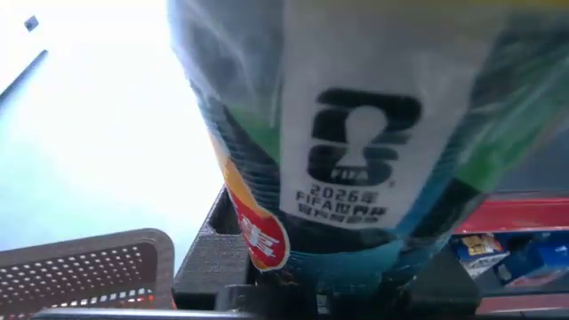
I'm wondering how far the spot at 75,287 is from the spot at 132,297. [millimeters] That's roughly 64 mm.
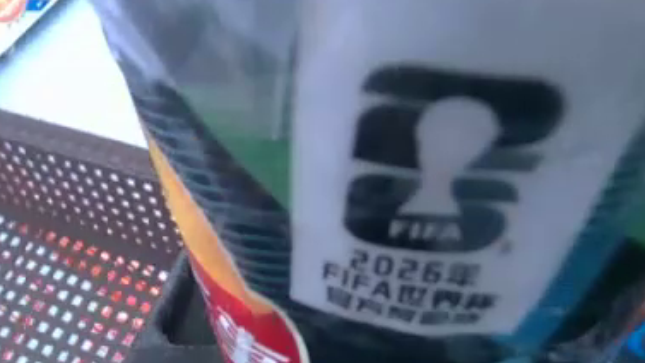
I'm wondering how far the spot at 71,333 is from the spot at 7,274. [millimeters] That's roughly 66 mm.
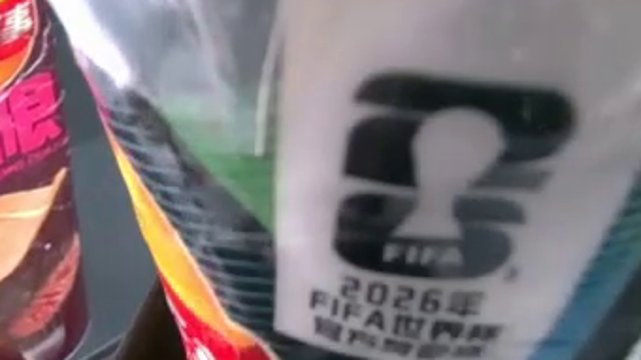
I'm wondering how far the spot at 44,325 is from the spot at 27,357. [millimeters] That's roughly 17 mm.
